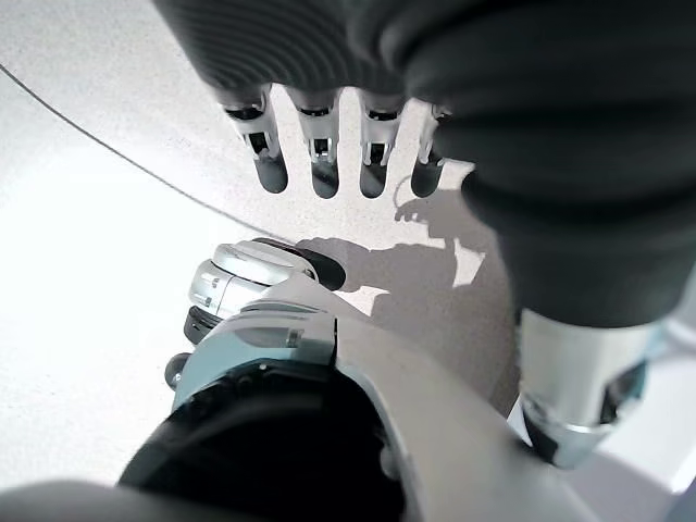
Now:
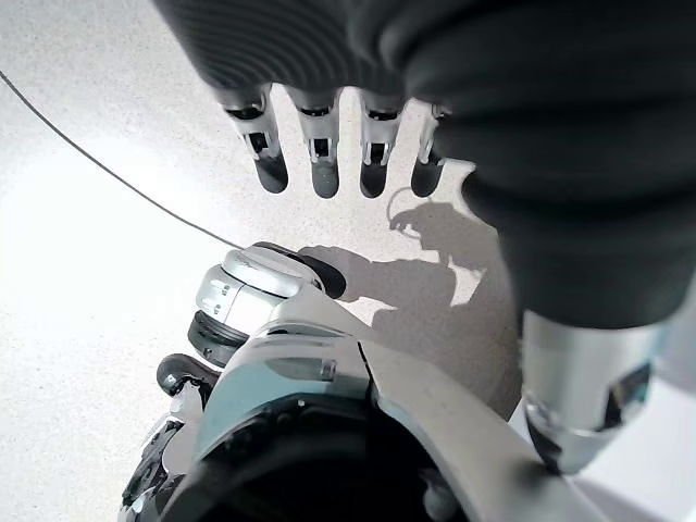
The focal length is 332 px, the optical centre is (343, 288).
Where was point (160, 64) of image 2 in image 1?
[144, 66]
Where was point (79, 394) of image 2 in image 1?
[91, 398]
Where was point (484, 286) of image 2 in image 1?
[486, 269]
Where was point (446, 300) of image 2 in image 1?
[447, 284]
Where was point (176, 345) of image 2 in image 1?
[181, 345]
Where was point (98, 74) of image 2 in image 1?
[84, 81]
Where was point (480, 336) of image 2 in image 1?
[483, 319]
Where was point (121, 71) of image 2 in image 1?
[106, 76]
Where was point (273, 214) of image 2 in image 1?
[268, 210]
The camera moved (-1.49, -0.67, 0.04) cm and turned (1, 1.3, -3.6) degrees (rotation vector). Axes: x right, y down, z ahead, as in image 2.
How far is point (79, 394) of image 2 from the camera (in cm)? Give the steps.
Match in image 1: (91, 398)
Lens distortion: small
Corrected for the turn = (91, 398) rotated by (-1, -1.3, 3.6) degrees = (71, 390)
Parallax in x = 71 − 79 = -8 px, too small to triangulate
Depth ≈ 58.2 cm
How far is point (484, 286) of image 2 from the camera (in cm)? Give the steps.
Match in image 1: (486, 269)
Lens distortion: small
Corrected for the turn = (486, 269) rotated by (-1, -1.3, 3.6) degrees = (478, 284)
Parallax in x = 478 − 484 = -6 px, too small to triangulate
Depth ≈ 72.2 cm
